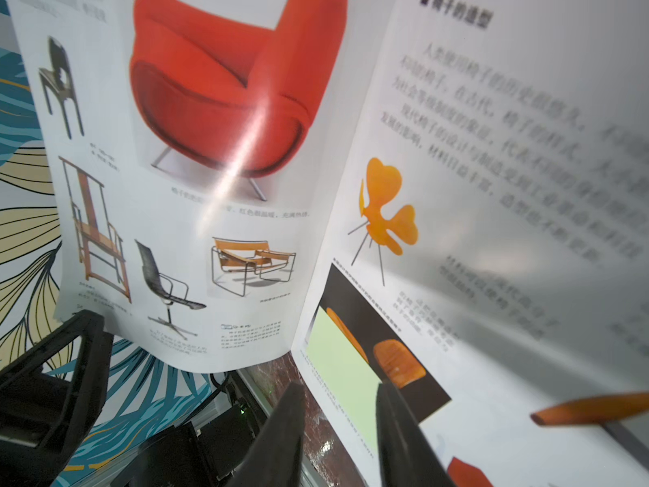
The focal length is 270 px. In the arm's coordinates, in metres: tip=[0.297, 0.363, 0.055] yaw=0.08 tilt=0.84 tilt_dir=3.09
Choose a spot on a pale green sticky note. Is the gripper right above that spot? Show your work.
Pale green sticky note: at (351, 381)
Spot straight below the gripper: (411, 337)
Gap right in the image ≈ -0.039 m
Gap up in the image ≈ -0.056 m
Image right, in the arm's axes = (cos(yaw), sin(yaw)) = (cos(0.08), sin(0.08)) = (0.997, 0.080)
Image up, in the arm's axes = (-sin(yaw), cos(yaw)) = (-0.080, 0.997)
Move = gap right × image right + gap up × image up = -0.039 × (0.997, 0.080) + (-0.056) × (-0.080, 0.997) = (-0.034, -0.059) m
Goal = tip + move = (0.297, 0.363) + (-0.034, -0.059) = (0.263, 0.304) m
Length of the move = √((-0.034)² + (-0.059)²) = 0.068 m
Lined up (within 0.02 m)? 0.068 ≥ 0.02, so no
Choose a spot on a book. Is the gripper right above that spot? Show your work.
Book: at (424, 193)
Spot straight below the gripper: (411, 337)
Gap right in the image ≈ 0.001 m
Gap up in the image ≈ 0.061 m
Image right, in the arm's axes = (cos(yaw), sin(yaw)) = (cos(0.08), sin(0.08)) = (0.997, 0.080)
Image up, in the arm's axes = (-sin(yaw), cos(yaw)) = (-0.080, 0.997)
Move = gap right × image right + gap up × image up = 0.001 × (0.997, 0.080) + 0.061 × (-0.080, 0.997) = (-0.004, 0.061) m
Goal = tip + move = (0.297, 0.363) + (-0.004, 0.061) = (0.293, 0.424) m
Length of the move = √((-0.004)² + 0.061²) = 0.061 m
Lined up (within 0.02 m)? 0.061 ≥ 0.02, so no
